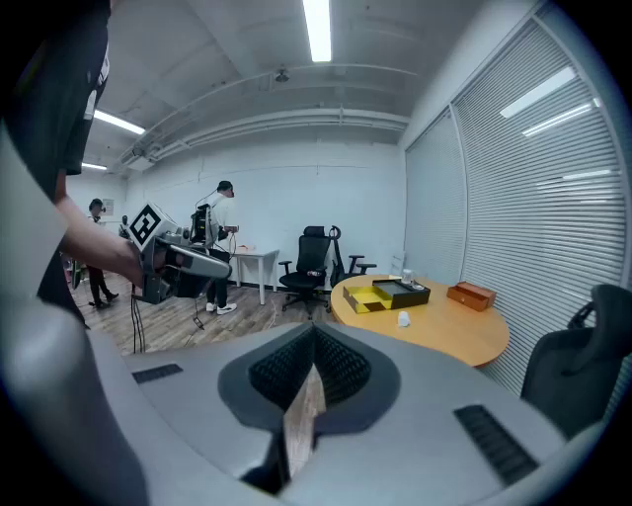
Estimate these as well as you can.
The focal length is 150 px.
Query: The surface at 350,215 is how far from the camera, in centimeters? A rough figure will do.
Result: 229 centimeters
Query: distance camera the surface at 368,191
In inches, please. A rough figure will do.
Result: 87 inches
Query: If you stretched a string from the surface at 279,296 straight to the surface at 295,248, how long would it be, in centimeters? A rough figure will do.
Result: 83 centimeters
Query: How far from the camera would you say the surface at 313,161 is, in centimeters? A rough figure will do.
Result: 228 centimeters
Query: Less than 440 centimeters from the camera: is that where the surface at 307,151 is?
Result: yes
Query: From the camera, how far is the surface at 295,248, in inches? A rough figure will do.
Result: 95 inches
